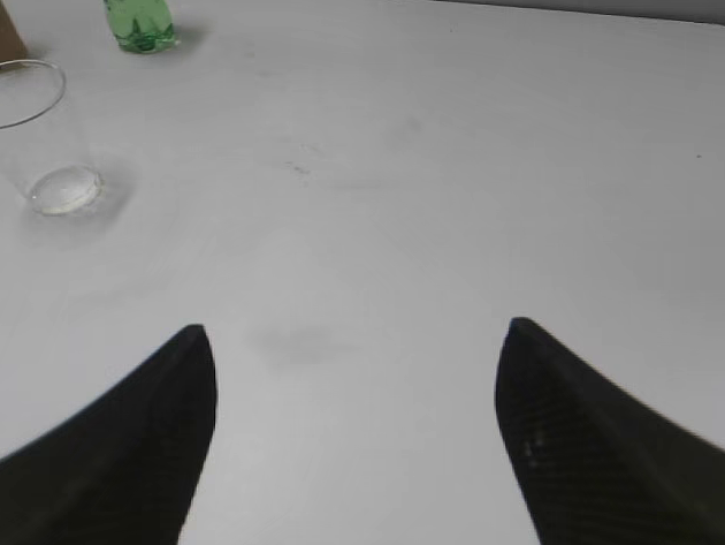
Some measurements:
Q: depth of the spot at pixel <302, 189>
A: Approximately 446 mm
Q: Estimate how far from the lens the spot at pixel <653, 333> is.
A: Approximately 364 mm
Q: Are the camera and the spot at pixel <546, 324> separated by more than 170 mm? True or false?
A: True
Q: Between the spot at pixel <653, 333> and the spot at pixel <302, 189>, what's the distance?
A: Approximately 269 mm
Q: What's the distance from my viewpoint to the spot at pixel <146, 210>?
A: Approximately 435 mm
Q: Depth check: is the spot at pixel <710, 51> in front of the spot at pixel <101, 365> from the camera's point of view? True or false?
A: False
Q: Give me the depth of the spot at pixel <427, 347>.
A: Approximately 360 mm
